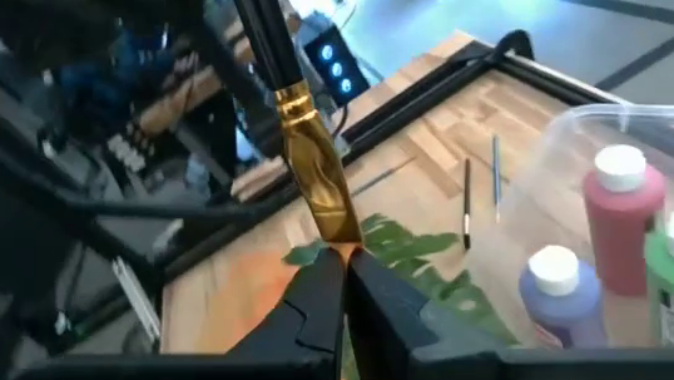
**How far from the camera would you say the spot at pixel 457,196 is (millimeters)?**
570 mm

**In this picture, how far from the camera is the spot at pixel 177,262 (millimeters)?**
772 mm

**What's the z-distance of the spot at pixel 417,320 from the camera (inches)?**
2.7 in

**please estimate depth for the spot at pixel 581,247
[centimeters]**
43.1 cm

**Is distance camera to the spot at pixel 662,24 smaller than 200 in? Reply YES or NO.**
YES

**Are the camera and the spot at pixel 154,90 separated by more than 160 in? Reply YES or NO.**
NO

